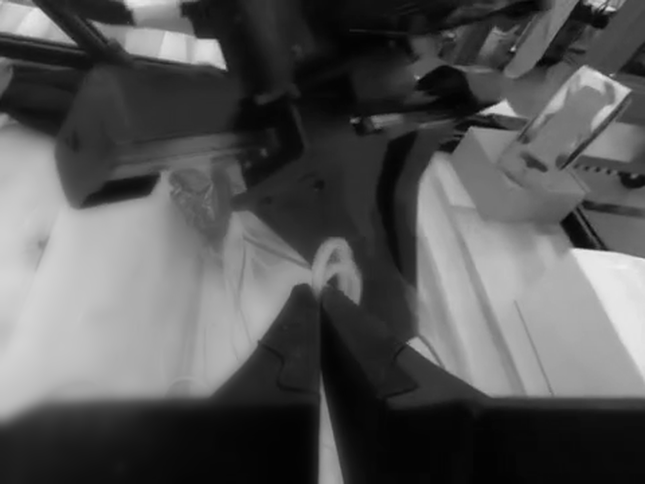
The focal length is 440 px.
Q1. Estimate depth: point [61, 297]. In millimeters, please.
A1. That's 307 millimeters.

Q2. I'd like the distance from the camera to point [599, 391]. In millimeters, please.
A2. 338 millimeters, roughly.

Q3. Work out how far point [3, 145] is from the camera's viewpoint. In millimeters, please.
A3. It's roughly 379 millimeters from the lens.

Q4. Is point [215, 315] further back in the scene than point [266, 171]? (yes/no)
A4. yes

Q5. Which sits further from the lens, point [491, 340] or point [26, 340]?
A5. Point [491, 340] is farther.

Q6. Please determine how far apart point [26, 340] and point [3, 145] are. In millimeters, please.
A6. Roughly 209 millimeters in a straight line.

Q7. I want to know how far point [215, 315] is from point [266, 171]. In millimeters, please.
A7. Roughly 221 millimeters.

